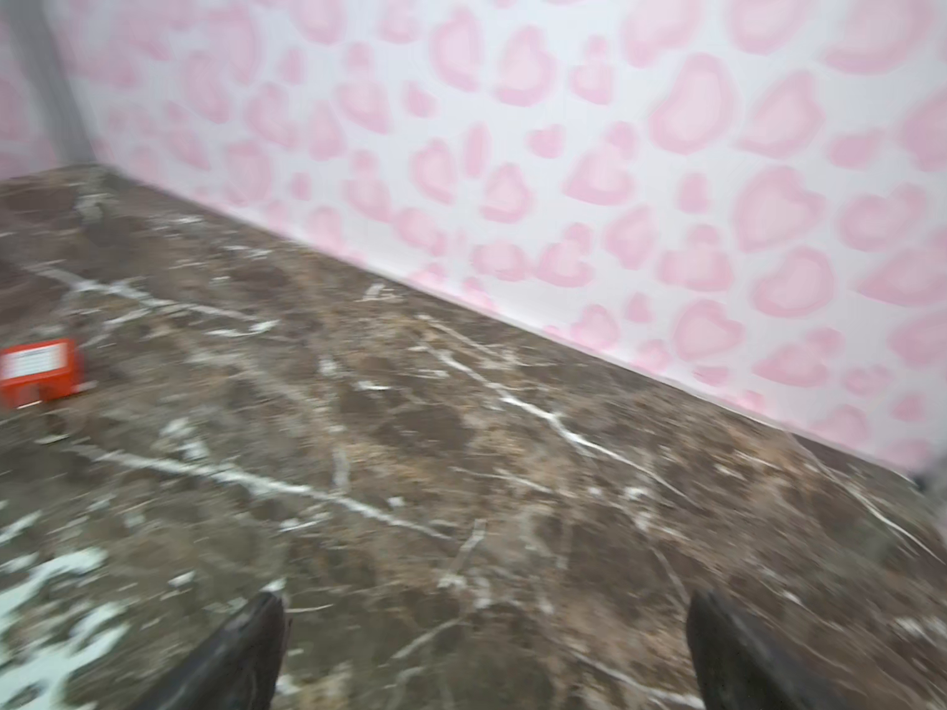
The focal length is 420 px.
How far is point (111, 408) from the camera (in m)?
0.321
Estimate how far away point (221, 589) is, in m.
0.249
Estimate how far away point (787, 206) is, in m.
0.393
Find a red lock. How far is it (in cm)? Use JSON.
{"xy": [37, 372], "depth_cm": 30.6}
